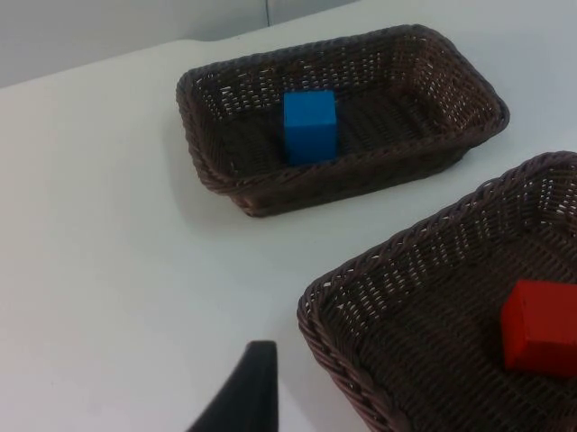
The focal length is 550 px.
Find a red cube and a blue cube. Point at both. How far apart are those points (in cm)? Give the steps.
Red cube: pixel (539, 326), depth ≈ 37.5 cm
Blue cube: pixel (310, 126), depth ≈ 51.5 cm
Gap across the image ≈ 21.9 cm
Depth gap = 51.5 - 37.5 = 14.0 cm
Straight-line distance = sqrt(gap across the image^2 + depth gap^2) = sqrt(21.9^2 + 14.0^2) = 26.0 cm
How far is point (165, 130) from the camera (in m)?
0.626
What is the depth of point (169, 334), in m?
0.454
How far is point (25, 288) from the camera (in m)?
0.491
